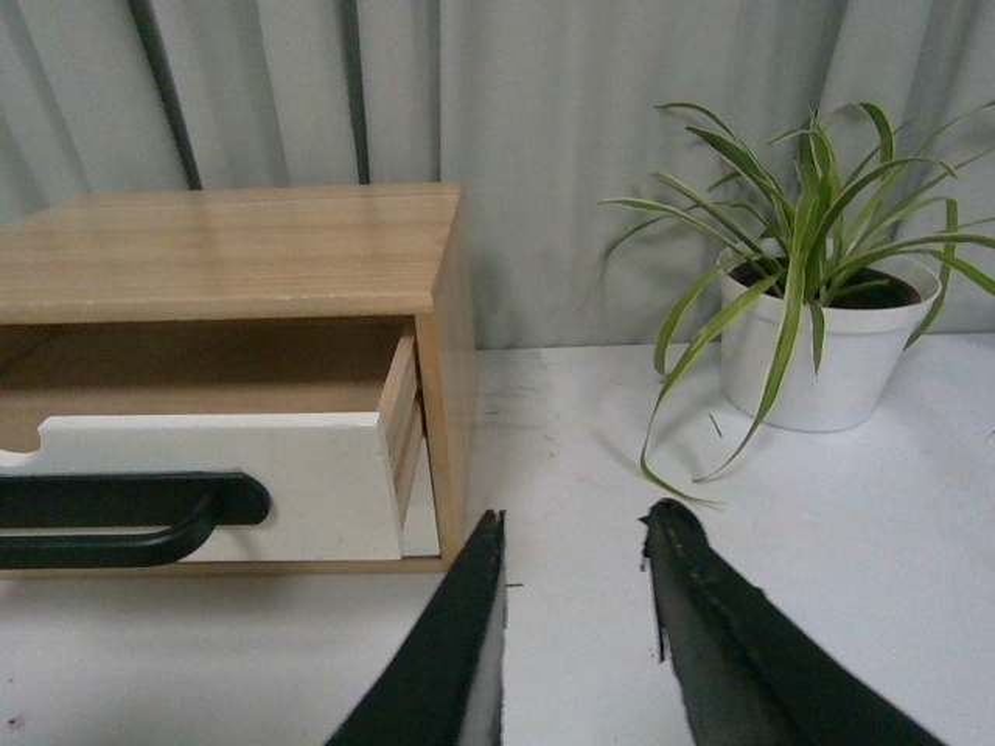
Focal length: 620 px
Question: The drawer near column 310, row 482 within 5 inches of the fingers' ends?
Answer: No

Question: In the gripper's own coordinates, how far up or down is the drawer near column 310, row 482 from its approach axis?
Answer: Down: 3.9 inches

